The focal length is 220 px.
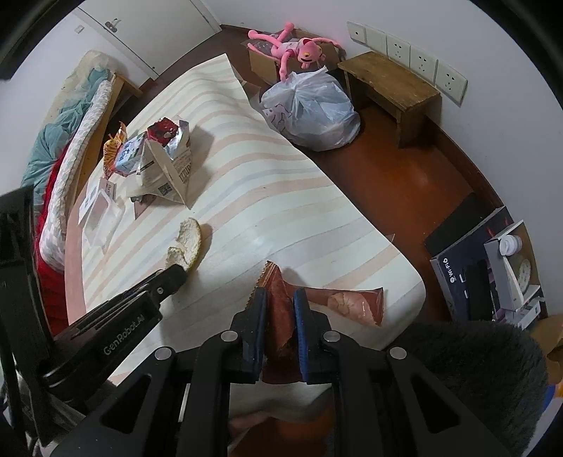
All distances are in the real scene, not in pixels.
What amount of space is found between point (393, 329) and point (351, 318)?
4.1cm

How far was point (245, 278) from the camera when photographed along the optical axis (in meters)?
0.166

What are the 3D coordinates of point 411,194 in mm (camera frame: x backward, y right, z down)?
(-543, 385, -132)

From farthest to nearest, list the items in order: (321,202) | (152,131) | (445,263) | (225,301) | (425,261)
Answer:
1. (425,261)
2. (445,263)
3. (152,131)
4. (321,202)
5. (225,301)

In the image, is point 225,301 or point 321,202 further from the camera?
point 321,202

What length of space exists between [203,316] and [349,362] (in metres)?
0.143

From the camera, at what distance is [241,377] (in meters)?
0.063

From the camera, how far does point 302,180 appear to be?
204mm

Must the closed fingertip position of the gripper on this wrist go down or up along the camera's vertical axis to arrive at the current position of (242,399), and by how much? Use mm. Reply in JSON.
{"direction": "down", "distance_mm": 94}

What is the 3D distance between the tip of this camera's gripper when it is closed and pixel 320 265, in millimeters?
45

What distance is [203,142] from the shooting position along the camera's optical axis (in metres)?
0.226

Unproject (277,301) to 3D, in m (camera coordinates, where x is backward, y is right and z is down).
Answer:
(-0.118, -0.001, 0.034)

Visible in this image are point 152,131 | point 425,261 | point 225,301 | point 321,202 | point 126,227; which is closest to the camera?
point 225,301

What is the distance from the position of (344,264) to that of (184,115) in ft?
0.993

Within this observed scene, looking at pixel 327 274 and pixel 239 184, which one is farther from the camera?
pixel 239 184

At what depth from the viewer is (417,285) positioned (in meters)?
0.142

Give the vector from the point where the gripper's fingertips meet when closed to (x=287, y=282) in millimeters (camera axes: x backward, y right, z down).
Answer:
(-27, 5, -6)

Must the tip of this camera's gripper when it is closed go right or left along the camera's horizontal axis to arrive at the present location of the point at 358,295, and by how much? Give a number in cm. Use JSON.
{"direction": "right", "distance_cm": 5.4}

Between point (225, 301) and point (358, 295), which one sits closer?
point (358, 295)

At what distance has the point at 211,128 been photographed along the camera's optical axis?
0.752 feet

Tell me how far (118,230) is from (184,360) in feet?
0.949

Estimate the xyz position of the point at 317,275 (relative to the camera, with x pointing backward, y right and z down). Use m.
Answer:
(-0.156, 0.028, 0.026)

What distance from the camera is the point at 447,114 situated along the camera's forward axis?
1.319ft

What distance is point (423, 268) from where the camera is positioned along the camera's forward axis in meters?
0.488

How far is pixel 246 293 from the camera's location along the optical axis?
0.162 metres

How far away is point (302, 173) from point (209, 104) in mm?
177
